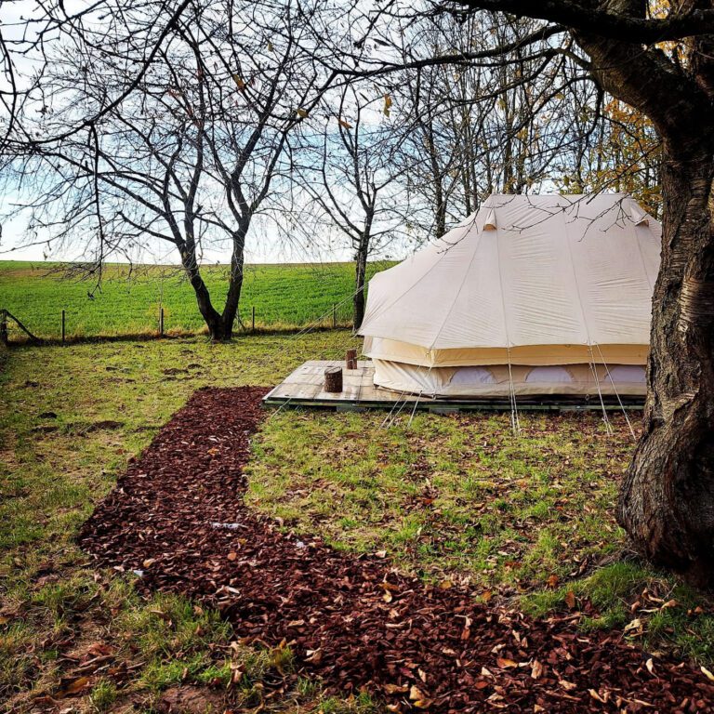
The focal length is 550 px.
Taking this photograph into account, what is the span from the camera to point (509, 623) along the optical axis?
3244mm

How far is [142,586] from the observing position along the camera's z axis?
3779 mm

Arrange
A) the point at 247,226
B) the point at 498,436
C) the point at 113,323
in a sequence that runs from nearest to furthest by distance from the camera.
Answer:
the point at 247,226 < the point at 498,436 < the point at 113,323

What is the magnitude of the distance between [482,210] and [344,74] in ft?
20.9

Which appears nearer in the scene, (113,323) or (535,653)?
(535,653)

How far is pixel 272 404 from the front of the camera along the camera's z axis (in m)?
8.71

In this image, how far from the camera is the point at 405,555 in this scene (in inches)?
163

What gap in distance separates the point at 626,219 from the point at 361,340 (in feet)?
29.2

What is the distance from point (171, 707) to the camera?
8.77 feet

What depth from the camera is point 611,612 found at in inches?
128

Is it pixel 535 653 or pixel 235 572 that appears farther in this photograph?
pixel 235 572

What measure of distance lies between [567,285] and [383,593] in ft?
19.5

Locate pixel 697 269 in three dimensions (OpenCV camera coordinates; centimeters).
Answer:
(190, -49, 304)

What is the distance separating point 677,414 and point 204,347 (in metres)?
13.7

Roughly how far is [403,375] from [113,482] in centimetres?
464

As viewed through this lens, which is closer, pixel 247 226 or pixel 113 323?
pixel 247 226

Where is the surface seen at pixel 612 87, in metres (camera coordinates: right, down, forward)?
(1.56, -1.64, 3.33)

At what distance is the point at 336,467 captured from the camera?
6059 mm

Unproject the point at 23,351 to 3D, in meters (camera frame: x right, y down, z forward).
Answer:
(-8.66, -0.13, 14.17)

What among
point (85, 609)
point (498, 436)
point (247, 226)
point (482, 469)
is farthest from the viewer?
point (498, 436)

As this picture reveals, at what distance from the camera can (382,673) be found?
9.28 ft

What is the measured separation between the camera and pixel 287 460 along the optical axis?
6.33 metres

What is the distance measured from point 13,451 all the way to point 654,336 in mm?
6999
